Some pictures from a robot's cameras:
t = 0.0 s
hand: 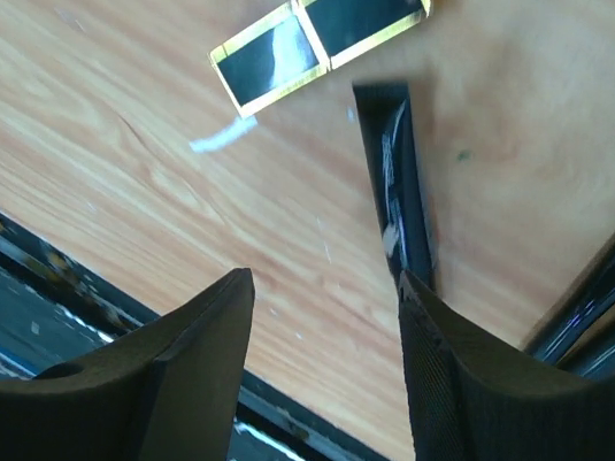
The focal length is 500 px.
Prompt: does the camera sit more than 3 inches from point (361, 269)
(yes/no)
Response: Yes

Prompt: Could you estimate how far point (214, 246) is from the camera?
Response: Depth: 9.2 inches.

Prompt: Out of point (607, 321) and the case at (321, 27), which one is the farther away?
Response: I'd go with point (607, 321).

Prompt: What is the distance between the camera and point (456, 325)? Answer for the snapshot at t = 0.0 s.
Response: It's roughly 3.8 inches from the lens.

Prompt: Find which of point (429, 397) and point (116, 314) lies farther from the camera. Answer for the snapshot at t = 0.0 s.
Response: Looks like point (116, 314).

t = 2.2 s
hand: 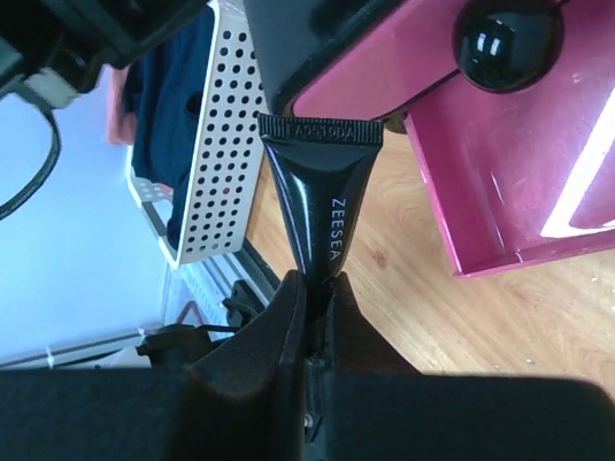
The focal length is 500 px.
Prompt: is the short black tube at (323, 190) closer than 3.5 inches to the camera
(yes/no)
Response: No

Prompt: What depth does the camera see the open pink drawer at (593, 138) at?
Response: Roughly 8.2 inches from the viewpoint.

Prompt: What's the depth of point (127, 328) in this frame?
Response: The depth is 34.0 inches.

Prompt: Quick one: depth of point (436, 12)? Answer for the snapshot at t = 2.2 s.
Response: That's 5.3 inches.

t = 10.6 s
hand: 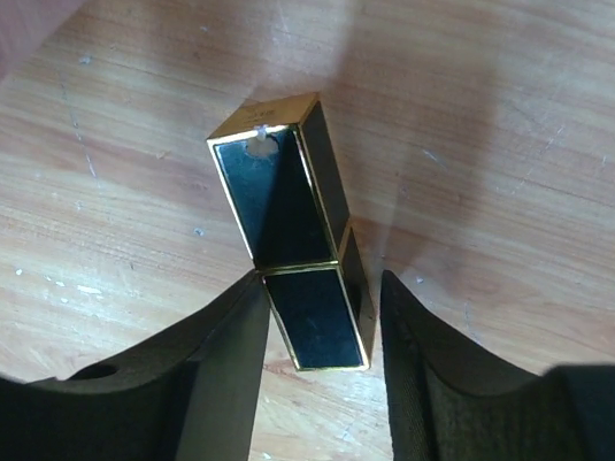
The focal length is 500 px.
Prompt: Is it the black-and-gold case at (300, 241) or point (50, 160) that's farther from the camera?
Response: Point (50, 160) is further.

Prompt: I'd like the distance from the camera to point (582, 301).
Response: Maybe 5.5 inches.

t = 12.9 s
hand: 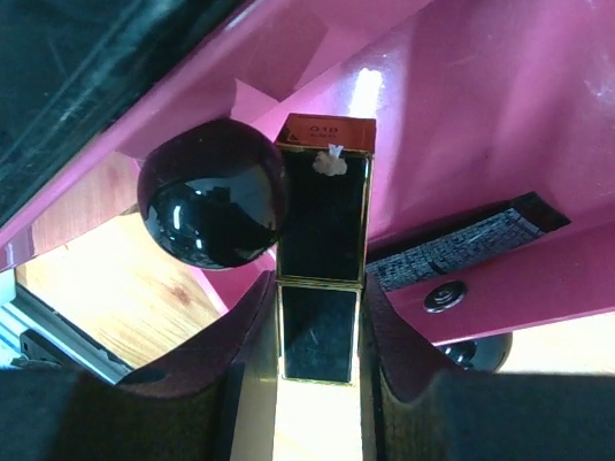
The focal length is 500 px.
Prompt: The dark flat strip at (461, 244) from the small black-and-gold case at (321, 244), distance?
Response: Around 2.1 inches, point to point.

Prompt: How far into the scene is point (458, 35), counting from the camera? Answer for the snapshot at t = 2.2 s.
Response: Roughly 5.3 inches from the viewpoint.

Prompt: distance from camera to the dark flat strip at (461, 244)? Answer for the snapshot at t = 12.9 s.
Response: Roughly 6.0 inches from the viewpoint.

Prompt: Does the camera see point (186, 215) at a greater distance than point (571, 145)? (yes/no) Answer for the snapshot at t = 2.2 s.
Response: Yes

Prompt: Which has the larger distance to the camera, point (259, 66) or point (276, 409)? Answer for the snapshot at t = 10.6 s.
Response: Point (276, 409) is further away.

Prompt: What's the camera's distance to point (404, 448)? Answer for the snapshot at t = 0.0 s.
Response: 9.9 inches or so.

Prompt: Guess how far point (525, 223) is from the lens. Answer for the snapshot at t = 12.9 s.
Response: About 5.6 inches from the camera.

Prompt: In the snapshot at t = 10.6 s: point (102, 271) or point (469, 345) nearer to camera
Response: Point (469, 345) sits closer.

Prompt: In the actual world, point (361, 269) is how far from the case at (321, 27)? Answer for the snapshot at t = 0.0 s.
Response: Looks like 4.0 inches.

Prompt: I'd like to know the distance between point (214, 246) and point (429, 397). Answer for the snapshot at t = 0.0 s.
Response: Roughly 6.3 inches.

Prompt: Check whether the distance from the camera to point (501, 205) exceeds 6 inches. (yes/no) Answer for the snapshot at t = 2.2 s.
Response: Yes

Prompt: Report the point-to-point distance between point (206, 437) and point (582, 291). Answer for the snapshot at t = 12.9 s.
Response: They're about 4.2 inches apart.

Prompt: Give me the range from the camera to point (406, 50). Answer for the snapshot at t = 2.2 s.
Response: The camera is 6.0 inches from point (406, 50).

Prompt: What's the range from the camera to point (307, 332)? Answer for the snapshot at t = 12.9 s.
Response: 5.2 inches from the camera.

